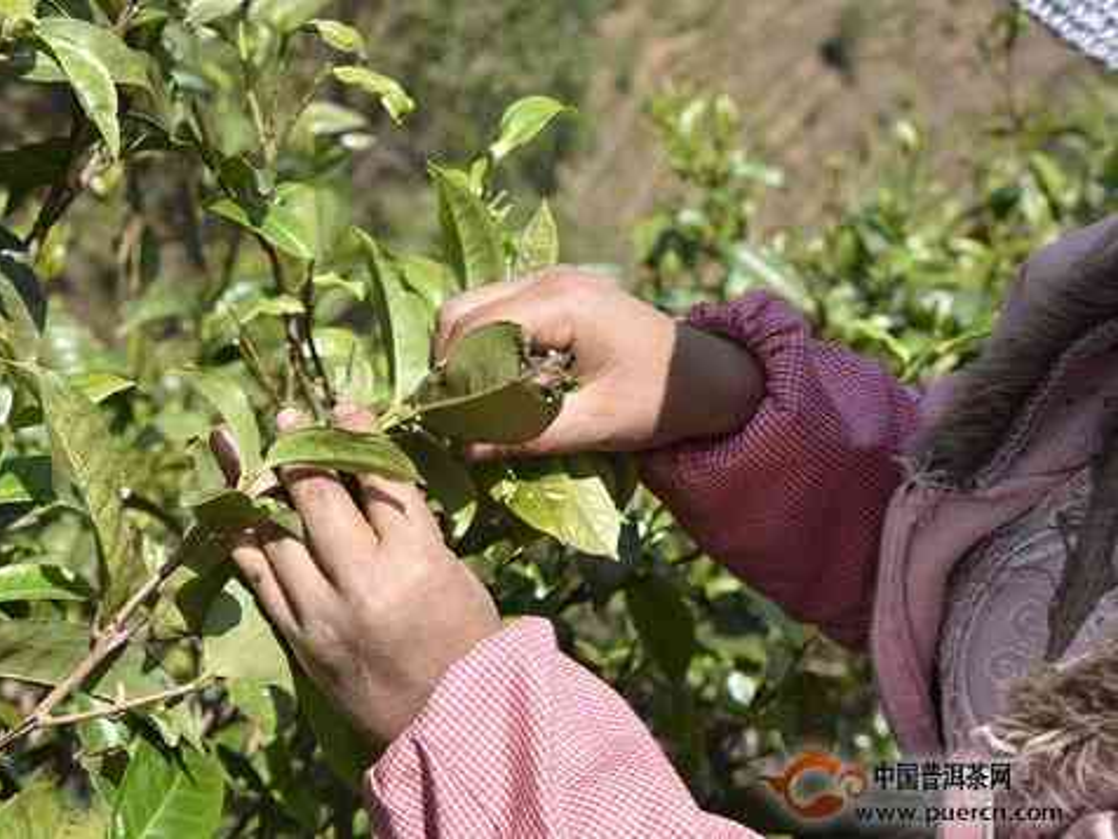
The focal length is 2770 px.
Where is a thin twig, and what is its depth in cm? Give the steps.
Location: (294, 334)
Opposite edges: (261, 236), (318, 417)
Apparent size = sqrt((318 - 261)^2 + (417 - 236)^2) = 190 px
True size: about 10.1 cm
Depth = focal length * true size / apparent size = 2770 * 10.1 / 190 = 147.2 cm
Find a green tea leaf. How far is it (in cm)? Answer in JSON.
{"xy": [31, 656], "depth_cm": 128.6}
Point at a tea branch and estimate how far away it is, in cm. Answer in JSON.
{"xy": [45, 706], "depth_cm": 125.9}
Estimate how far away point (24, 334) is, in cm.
139.0
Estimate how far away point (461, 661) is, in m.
1.280
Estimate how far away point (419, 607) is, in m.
1.272
